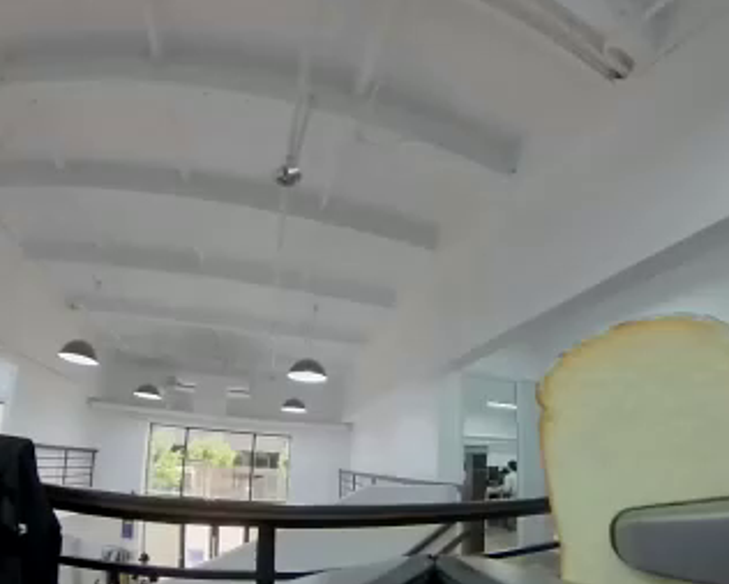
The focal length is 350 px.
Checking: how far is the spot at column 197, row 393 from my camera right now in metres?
6.42
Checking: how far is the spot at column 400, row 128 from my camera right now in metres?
2.66
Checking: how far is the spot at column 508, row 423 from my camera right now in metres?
4.05
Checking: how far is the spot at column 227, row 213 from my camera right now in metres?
3.96
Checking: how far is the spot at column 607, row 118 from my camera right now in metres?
1.99
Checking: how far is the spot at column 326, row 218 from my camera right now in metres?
3.83
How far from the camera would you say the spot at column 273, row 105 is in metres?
2.80
